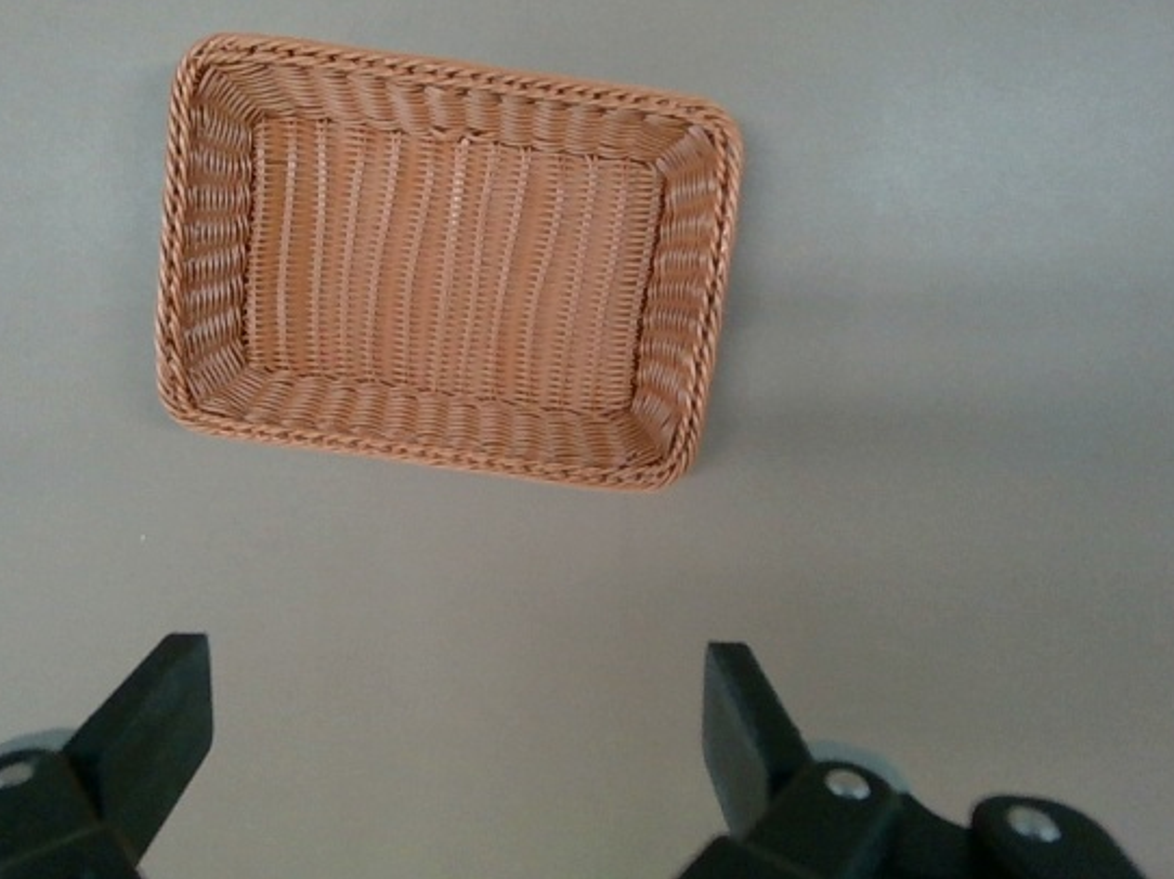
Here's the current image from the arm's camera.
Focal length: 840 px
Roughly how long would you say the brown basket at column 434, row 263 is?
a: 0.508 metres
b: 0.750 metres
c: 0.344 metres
c: 0.344 metres

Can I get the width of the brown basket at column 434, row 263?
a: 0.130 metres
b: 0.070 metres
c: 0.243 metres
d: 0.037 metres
c: 0.243 metres

